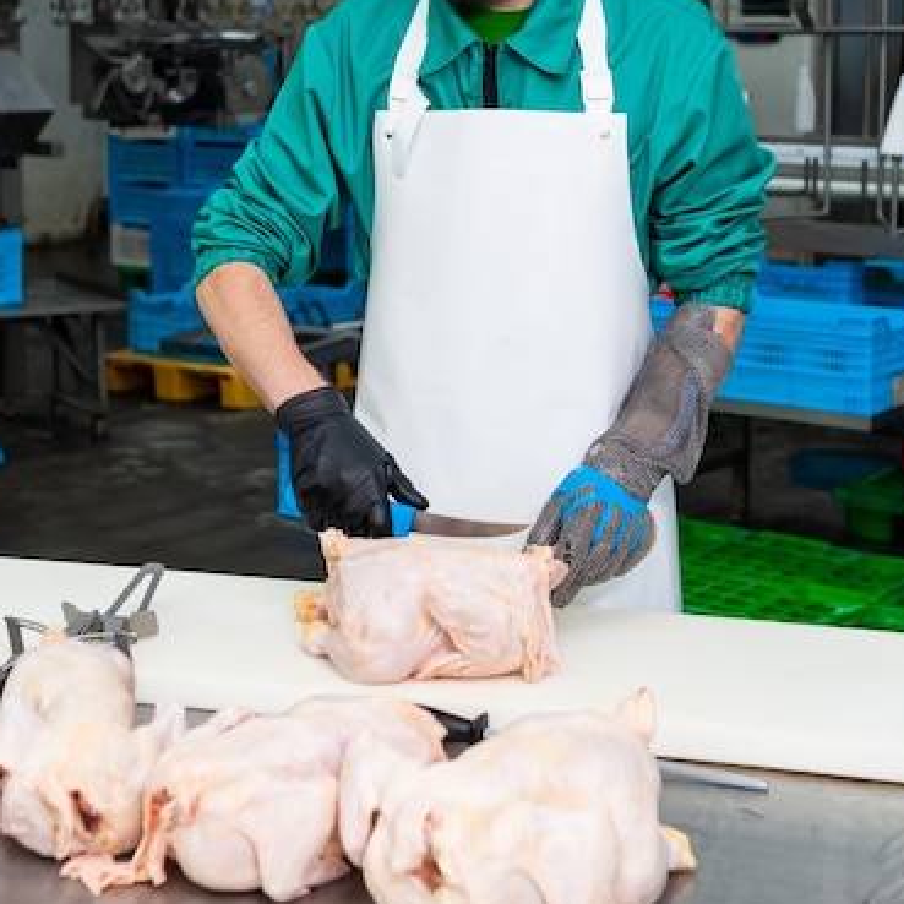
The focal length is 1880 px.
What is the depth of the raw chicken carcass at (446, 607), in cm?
196.6
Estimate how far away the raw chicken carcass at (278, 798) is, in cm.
158.2
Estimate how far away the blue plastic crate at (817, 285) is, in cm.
652.3
